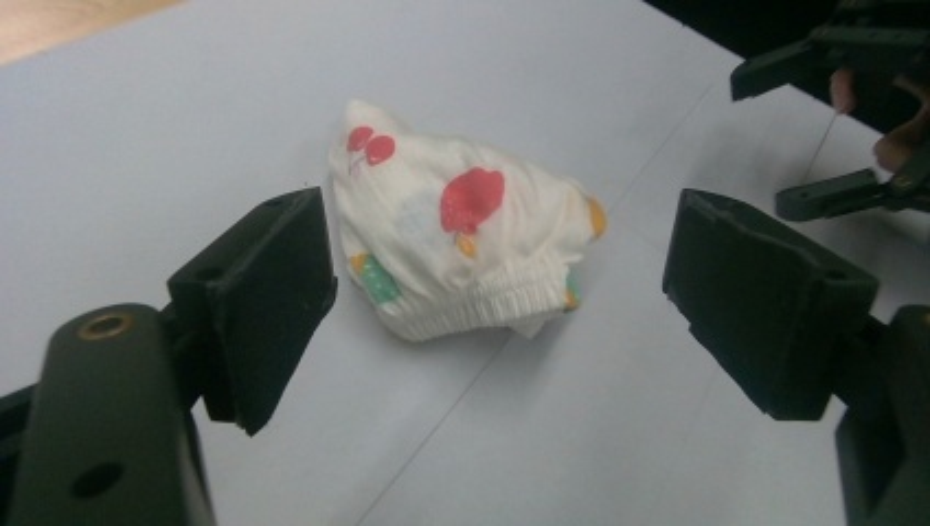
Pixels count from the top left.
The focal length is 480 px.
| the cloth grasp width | 113 mm |
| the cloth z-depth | 195 mm |
